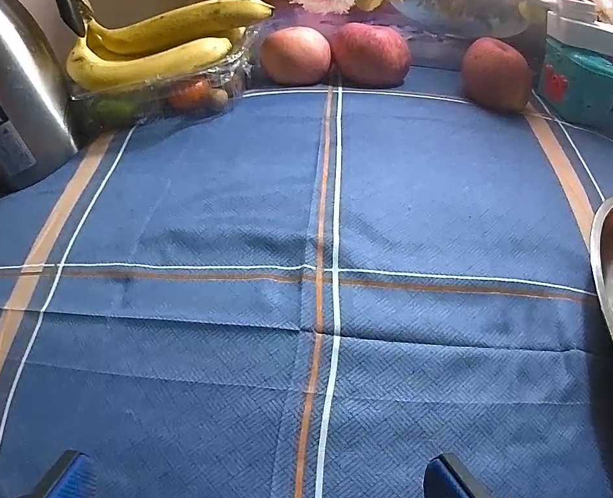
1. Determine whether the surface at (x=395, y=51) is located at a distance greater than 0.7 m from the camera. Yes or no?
No
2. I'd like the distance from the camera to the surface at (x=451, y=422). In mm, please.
176 mm
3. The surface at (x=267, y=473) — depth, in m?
0.16 m
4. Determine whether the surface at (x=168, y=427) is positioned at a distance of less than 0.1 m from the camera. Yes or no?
No
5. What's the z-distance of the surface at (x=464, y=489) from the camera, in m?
0.08 m
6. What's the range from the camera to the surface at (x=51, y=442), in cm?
17 cm
